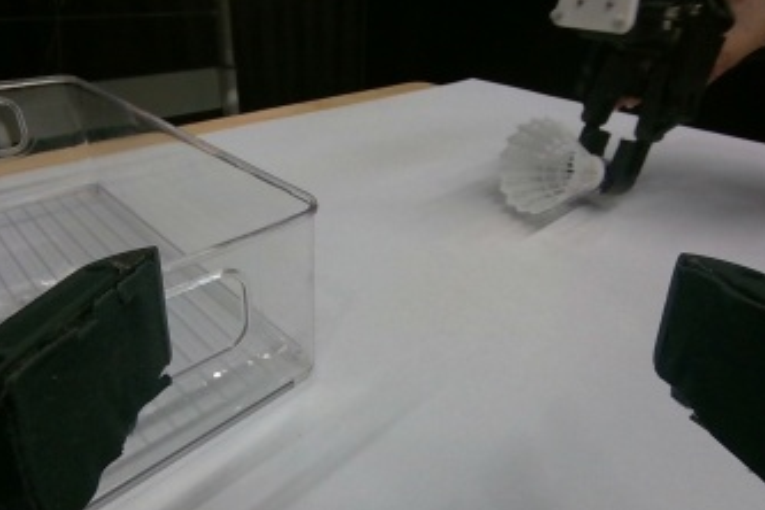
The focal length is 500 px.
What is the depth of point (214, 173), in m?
0.22
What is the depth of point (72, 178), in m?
0.37
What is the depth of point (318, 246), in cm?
30.3
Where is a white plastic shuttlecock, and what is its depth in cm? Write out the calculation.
Location: (552, 173)
Endpoints: (507, 140), (575, 199)
Apparent size = √((575 - 507)² + (199 - 140)²) = 90 px
Actual size ≈ 6.3 cm
Depth = focal length × actual size / apparent size = 500 × 6.3 / 90 = 35.0 cm
